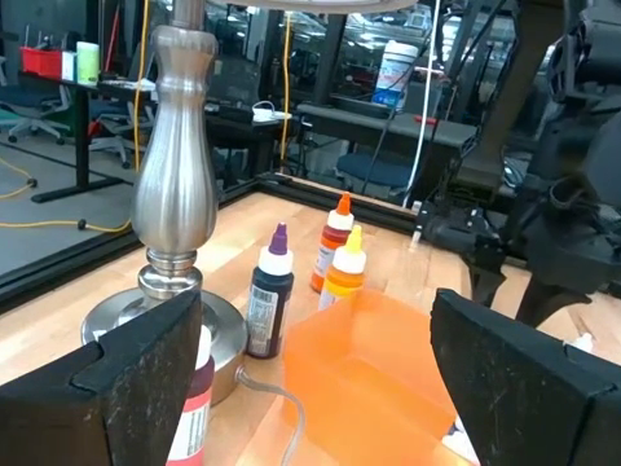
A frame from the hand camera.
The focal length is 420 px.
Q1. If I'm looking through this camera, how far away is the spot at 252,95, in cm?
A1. ~290.6 cm.

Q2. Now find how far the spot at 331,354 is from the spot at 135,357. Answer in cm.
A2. ~32.9 cm.

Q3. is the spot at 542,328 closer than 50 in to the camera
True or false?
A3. True.

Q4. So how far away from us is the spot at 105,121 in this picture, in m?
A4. ~3.320 m.

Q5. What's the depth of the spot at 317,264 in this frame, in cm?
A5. ~50.6 cm.

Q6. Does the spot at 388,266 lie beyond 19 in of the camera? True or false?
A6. True.

